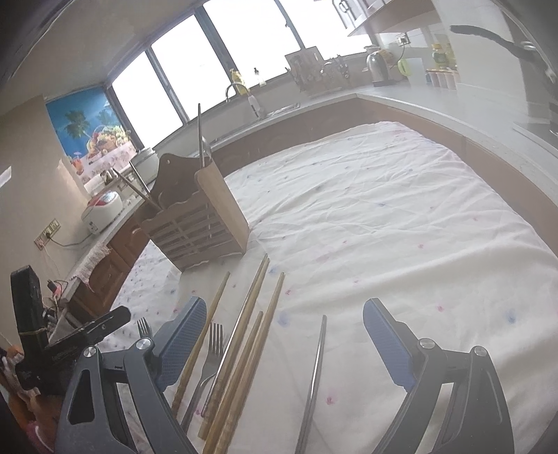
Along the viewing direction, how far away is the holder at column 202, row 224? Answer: 11.5 inches
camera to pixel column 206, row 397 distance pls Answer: 6.5 inches
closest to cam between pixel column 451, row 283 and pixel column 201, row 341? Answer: pixel column 451, row 283
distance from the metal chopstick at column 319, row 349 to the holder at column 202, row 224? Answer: 8.9 inches
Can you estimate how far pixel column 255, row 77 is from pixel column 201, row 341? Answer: 77.9 inches
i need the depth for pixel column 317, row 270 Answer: 9.4 inches
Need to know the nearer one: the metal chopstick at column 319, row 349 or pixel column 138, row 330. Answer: the metal chopstick at column 319, row 349
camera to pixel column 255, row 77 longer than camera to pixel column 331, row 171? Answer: yes
